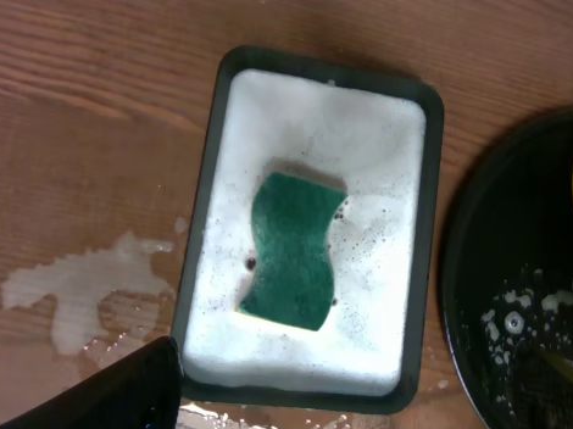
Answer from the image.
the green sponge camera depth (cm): 31
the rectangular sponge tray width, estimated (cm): 20
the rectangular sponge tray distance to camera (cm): 35
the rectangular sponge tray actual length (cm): 28
